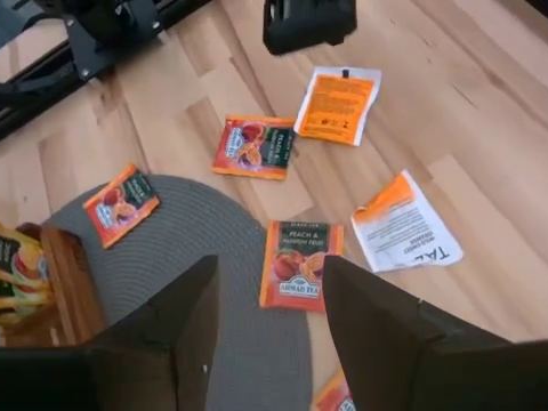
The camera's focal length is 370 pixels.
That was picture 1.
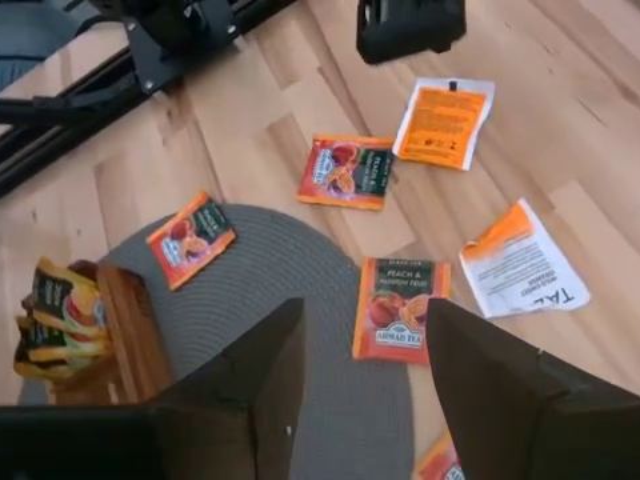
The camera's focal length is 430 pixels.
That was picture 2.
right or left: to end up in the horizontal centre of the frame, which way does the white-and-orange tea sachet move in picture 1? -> left
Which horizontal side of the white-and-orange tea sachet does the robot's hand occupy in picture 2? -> left
